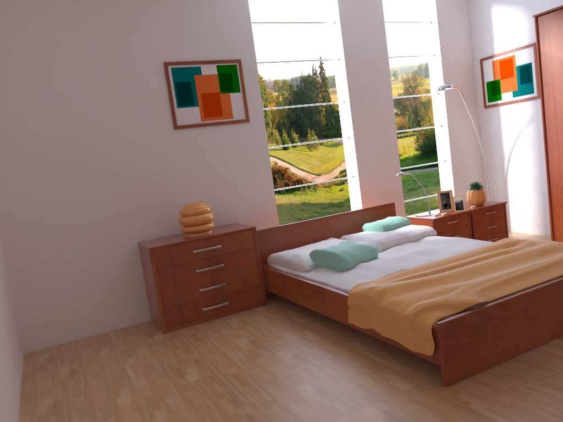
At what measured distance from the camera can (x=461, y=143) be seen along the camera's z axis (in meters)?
5.19

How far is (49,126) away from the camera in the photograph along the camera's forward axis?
3.42 m

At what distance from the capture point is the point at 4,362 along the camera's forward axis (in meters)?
2.31

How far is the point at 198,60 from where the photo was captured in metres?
3.88

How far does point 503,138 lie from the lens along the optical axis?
5.05 metres

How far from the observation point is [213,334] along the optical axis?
3269mm

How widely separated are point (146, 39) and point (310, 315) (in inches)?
94.1

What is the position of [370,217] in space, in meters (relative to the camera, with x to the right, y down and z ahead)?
(0.80, 0.06, 4.38)

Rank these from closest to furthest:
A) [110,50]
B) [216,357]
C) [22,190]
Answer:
[216,357]
[22,190]
[110,50]

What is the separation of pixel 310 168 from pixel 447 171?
2032 millimetres

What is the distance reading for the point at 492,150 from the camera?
5.20m

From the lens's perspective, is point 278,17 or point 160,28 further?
point 278,17

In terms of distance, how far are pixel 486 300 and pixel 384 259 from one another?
109cm

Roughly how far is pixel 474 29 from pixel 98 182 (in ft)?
13.4

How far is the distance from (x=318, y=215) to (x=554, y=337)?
441 cm

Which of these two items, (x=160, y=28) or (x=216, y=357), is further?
(x=160, y=28)

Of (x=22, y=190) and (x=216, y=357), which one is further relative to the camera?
(x=22, y=190)

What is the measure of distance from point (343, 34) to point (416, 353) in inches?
124

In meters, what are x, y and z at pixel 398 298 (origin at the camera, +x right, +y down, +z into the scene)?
(0.59, 0.45, 2.48)

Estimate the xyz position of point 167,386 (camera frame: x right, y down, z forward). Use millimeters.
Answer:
(-601, 927, 2582)

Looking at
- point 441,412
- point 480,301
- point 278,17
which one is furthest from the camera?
point 278,17

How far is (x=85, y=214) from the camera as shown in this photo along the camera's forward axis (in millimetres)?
3550

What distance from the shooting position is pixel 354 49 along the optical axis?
4.53 meters
